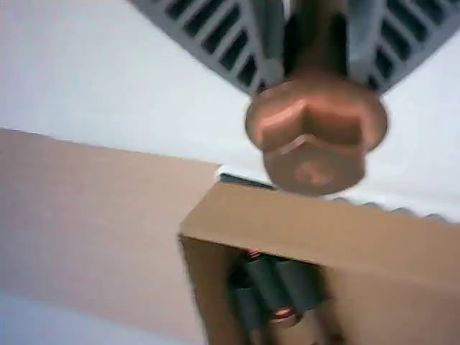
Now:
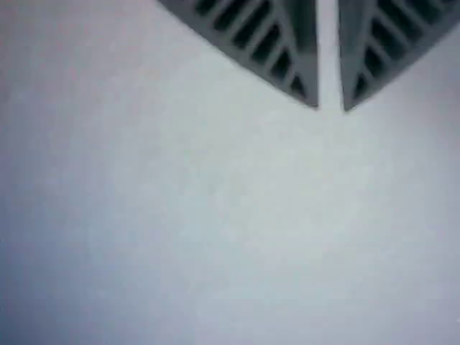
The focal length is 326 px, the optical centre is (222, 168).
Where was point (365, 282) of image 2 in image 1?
out of view
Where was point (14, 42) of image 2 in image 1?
out of view
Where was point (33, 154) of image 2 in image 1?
out of view
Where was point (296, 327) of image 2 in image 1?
out of view
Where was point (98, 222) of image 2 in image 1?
out of view
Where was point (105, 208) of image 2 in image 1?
out of view
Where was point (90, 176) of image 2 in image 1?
out of view
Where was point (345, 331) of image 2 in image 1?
out of view
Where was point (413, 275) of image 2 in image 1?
out of view
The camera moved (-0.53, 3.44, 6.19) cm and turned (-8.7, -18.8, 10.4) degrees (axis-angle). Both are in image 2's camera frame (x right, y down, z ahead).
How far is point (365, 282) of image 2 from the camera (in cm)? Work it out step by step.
In image 1: out of view, so can't triangulate
Depth ≈ 17.0 cm
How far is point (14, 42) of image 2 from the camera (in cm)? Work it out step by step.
In image 1: out of view, so can't triangulate
Depth ≈ 21.6 cm
